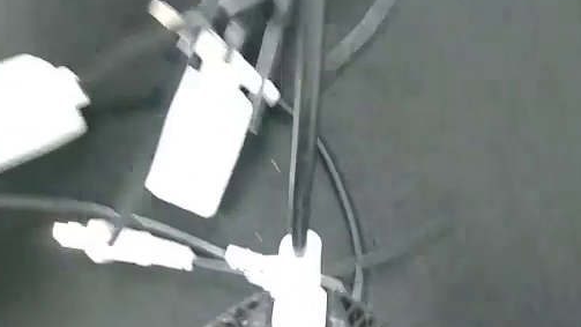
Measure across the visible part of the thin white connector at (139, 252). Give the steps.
Real span ≈ 6.1 cm
Edge pixels: (52, 228), (193, 267)
Span in the image = sqrt((193 - 52)^2 + (267 - 228)^2) = 146 px
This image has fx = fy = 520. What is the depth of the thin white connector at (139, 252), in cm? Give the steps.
Distance = focal length * real span / span in the image = 520 * 6.1 / 146 = 21.7 cm
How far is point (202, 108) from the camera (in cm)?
20.3
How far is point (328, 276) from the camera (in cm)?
23.8
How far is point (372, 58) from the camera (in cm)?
23.1
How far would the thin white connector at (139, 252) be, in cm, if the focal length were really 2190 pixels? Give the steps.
Distance = focal length * real span / span in the image = 2190 * 6.1 / 146 = 91.5 cm
